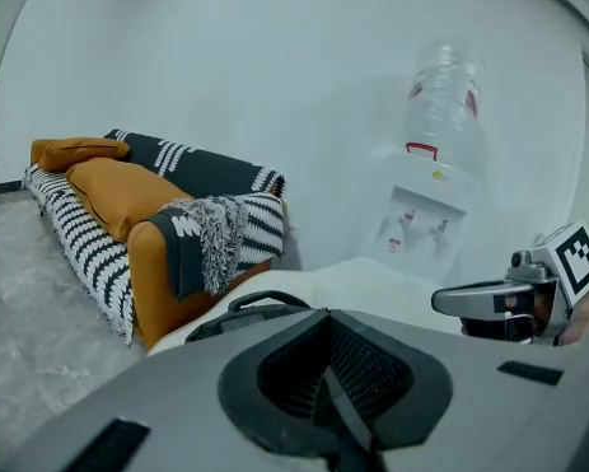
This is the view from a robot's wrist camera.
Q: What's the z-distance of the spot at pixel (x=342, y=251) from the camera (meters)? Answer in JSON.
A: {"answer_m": 0.914}
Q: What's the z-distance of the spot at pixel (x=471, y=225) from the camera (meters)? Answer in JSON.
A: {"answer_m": 0.681}
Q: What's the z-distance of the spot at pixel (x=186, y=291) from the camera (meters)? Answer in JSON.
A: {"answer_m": 0.383}
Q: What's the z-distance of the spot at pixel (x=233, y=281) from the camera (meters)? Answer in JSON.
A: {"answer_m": 0.541}
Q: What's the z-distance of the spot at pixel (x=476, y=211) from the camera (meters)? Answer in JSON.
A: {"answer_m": 0.656}
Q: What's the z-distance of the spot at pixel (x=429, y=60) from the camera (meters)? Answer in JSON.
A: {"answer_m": 0.387}
